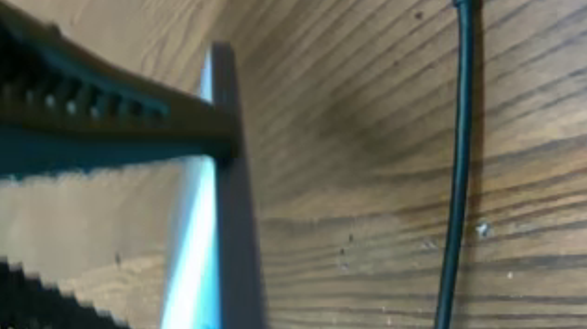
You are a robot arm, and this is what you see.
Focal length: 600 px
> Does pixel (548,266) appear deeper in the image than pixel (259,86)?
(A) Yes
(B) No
(B) No
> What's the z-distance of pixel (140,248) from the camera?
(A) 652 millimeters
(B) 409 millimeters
(B) 409 millimeters
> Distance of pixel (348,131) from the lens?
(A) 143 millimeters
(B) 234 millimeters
(B) 234 millimeters
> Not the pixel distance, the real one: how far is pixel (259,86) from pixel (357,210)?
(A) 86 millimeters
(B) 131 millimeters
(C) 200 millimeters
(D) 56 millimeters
(A) 86 millimeters
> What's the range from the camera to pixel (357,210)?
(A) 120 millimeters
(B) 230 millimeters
(B) 230 millimeters
